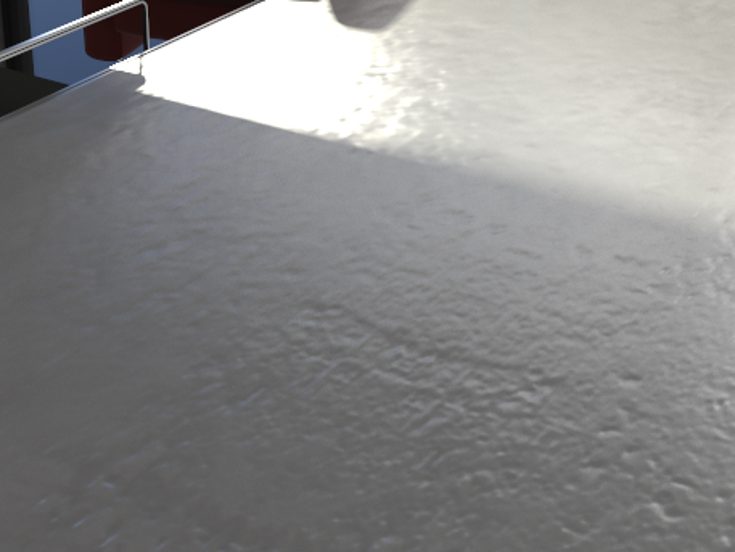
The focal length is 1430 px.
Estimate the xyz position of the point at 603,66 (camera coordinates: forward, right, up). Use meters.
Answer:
(4.19, 0.70, 0.62)

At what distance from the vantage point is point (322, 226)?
128 inches

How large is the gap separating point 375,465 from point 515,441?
257mm

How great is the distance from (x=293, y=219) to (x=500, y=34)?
143cm

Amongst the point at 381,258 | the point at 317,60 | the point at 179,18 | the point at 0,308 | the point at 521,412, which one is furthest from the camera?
the point at 179,18

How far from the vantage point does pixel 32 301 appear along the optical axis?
2.93 metres

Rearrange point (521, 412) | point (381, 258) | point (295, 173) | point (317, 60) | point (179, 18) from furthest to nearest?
point (179, 18)
point (317, 60)
point (295, 173)
point (381, 258)
point (521, 412)

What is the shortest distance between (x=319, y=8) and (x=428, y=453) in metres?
2.43

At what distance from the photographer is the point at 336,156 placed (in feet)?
11.8

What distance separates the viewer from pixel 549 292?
9.87 ft

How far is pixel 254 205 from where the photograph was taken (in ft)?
11.0

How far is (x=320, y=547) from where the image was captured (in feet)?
7.49

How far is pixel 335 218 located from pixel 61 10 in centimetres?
174

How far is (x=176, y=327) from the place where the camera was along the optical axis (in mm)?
2852

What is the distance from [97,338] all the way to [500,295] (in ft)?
2.74

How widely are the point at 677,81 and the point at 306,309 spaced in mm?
1674

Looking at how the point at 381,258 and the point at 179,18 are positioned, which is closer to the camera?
the point at 381,258

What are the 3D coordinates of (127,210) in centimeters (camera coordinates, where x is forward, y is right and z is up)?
(330, -56, 15)

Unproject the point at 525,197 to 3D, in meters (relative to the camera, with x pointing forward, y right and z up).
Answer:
(3.41, 0.37, 0.19)

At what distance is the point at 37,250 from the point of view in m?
3.12

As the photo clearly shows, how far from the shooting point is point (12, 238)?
3.17m

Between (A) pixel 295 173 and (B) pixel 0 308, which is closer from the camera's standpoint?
(B) pixel 0 308

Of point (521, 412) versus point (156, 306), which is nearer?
point (521, 412)
